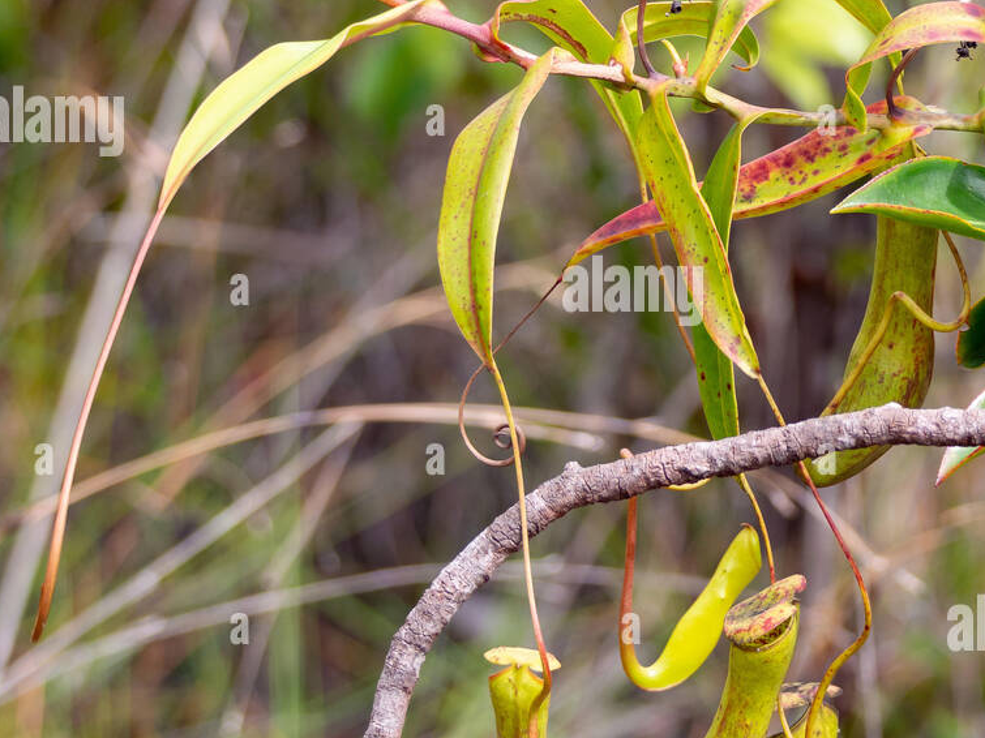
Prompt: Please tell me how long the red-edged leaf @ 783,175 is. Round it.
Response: approx. 13 cm

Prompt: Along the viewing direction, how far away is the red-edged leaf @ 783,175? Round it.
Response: approx. 67 cm

